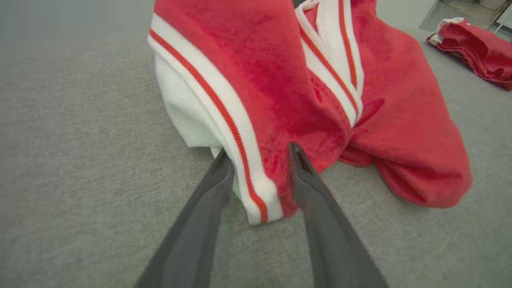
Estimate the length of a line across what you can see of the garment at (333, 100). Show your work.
Physical span ≈ 17.0 cm
Opposite edges: (170, 115), (440, 91)
Apparent span = sqrt((440 - 170)^2 + (115 - 91)^2) = 271 px
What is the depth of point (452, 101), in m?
0.215
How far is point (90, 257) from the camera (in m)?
0.085
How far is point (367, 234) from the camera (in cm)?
10.9
